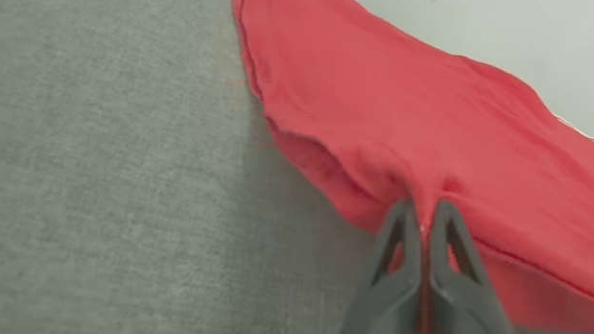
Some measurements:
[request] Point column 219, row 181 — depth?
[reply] approximately 17.9 centimeters
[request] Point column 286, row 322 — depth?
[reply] approximately 15.1 centimeters
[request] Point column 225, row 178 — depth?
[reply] approximately 18.1 centimeters
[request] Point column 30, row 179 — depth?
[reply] approximately 15.3 centimeters
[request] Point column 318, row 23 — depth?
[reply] approximately 28.2 centimeters
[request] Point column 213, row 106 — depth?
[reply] approximately 20.6 centimeters
